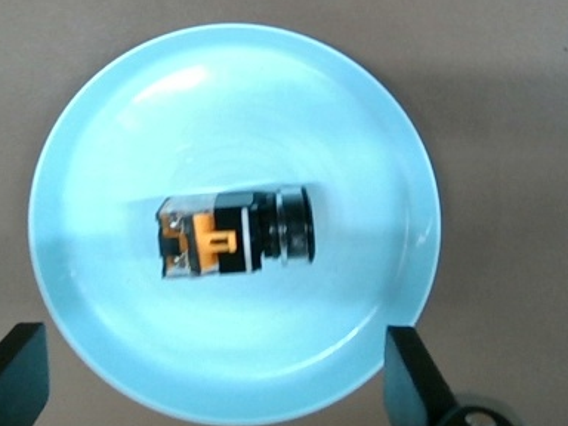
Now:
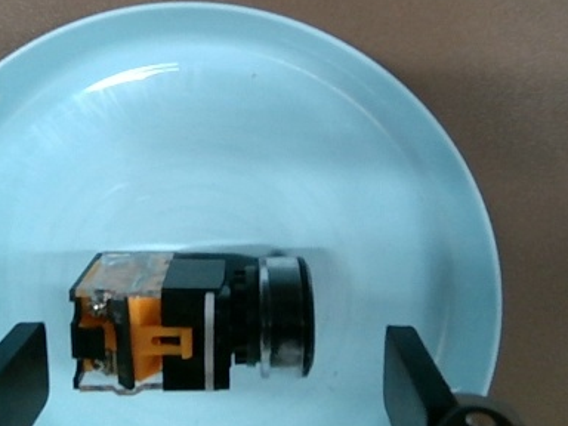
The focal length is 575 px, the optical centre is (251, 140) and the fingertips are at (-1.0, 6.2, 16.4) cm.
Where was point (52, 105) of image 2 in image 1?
[129, 100]
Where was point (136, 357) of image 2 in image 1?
[201, 253]
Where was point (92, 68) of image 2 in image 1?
[153, 73]
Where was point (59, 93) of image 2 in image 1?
[133, 92]
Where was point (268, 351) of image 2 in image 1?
[285, 247]
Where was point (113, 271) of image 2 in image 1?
[180, 202]
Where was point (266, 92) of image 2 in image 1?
[273, 79]
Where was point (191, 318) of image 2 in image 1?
[233, 225]
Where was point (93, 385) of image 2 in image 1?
[175, 274]
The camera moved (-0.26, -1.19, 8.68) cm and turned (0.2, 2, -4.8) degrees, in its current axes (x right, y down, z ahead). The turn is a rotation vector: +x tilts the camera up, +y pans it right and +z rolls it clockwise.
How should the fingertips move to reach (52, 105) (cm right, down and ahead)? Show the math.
Match in image 1: (129, 100)
Lens distortion: small
Corrected for the turn = (129, 100) rotated by (-0.2, -2, 4.8) degrees = (112, 91)
Disparity in x = 112 - 52 = 60 px
Pixels from centre = 112 - 251 = -139 px
Depth = (focal length * move right - pixels from centre * move ahead) / disparity = (575 * (-0.26) - (-139) * 8.68) / 60 = (-149.5 - (-1206.52)) / 60 = 1057.02 / 60 = 17.6 cm
Right of the camera = (x - centre x) * depth / focal length = (52 - 251) * 17.6 / 575 = -6.1 cm
Down from the camera = (y - centre y) * depth / focal length = (105 - 140) * 17.6 / 575 = -1.1 cm
From the fingertips = (right, down, depth) - fingertips = (-6.1, -1.1, 17.6) - (-1.0, 6.2, 16.4) = (-5.1, -7.3, 1.2) cm
Would closing now pinch that exact spot? no
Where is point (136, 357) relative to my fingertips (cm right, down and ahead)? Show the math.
Match in image 1: (201, 253)
Lens distortion: small
Corrected for the turn = (201, 253) rotated by (-0.2, -2, 4.8) degrees = (171, 250)
Disparity in y = 250 - 357 = -107 px
Pixels from centre = 250 - 140 = 110 px
Depth = (focal length * move down - pixels from centre * move ahead) / disparity = (575 * (-1.19) - 110 * 8.68) / (-107) = (-684.25 - 954.8) / (-107) = -1639.05 / (-107) = 15.3 cm
Right of the camera = (x - centre x) * depth / focal length = (136 - 251) * 15.3 / 575 = -3.1 cm
Down from the camera = (y - centre y) * depth / focal length = (357 - 140) * 15.3 / 575 = 5.8 cm
From the fingertips = (right, down, depth) - fingertips = (-3.1, 5.8, 15.3) - (-1.0, 6.2, 16.4) = (-2.1, -0.4, -1.1) cm
Would closing now pinch that exact spot? maybe
